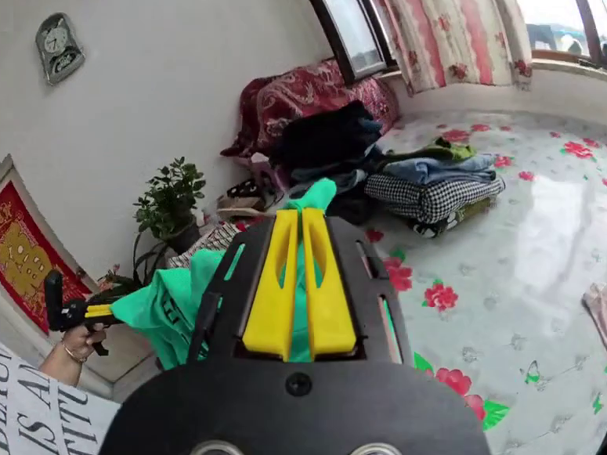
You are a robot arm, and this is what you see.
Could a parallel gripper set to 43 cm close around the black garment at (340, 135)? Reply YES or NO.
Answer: YES
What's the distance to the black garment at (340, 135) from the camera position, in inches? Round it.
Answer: Roughly 27 in
